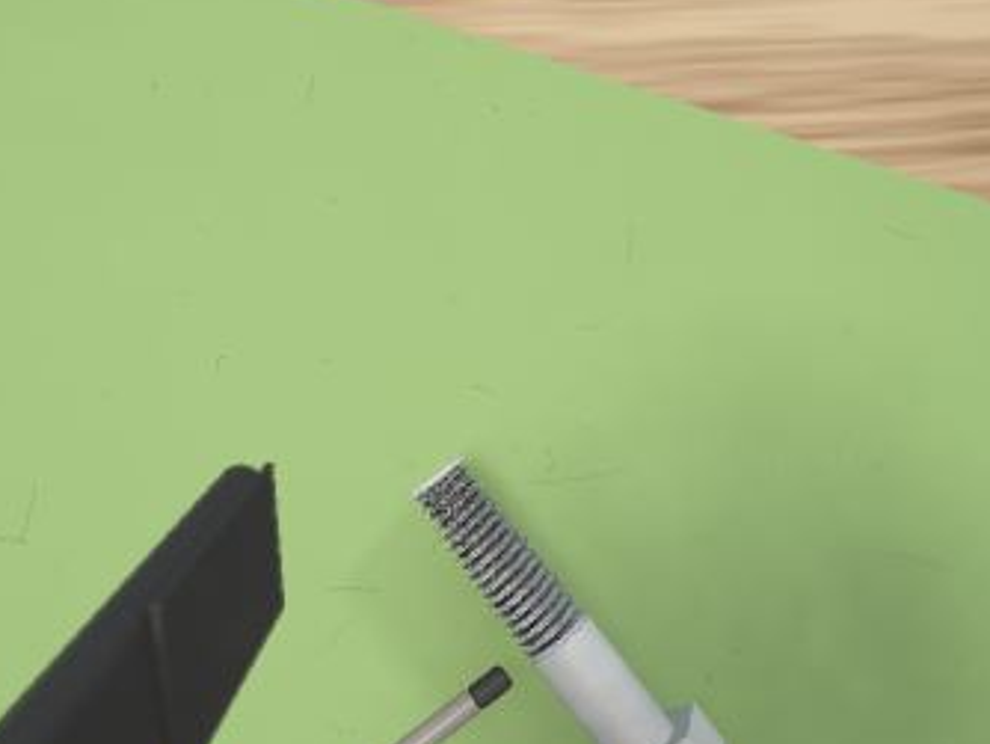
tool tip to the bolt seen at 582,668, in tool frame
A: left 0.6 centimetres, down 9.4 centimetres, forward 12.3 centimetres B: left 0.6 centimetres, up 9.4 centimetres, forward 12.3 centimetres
A

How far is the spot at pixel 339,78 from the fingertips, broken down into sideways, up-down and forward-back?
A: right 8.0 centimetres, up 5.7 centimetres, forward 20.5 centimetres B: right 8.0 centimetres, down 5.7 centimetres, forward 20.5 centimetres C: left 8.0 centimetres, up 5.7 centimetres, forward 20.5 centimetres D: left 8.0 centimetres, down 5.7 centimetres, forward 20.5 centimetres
C

